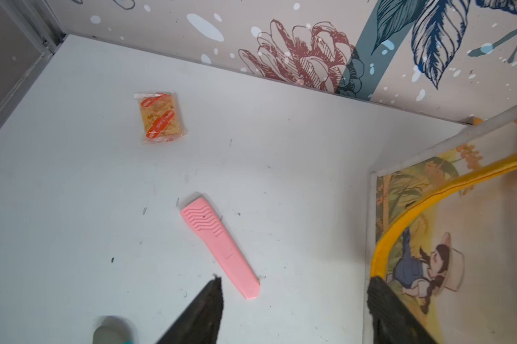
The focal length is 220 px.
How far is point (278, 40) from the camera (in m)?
0.42
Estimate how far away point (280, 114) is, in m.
0.42
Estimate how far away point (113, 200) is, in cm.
29.3
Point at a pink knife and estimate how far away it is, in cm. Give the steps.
Position in the image: (221, 247)
Edge pixels: (212, 254), (233, 239)
Size in the image = sqrt((233 - 212)^2 + (254 - 239)^2) = 26 px
True size ≈ 3.2 cm
Distance from the camera = focal length * true size / size in the image = 220 * 3.2 / 26 = 27.1 cm
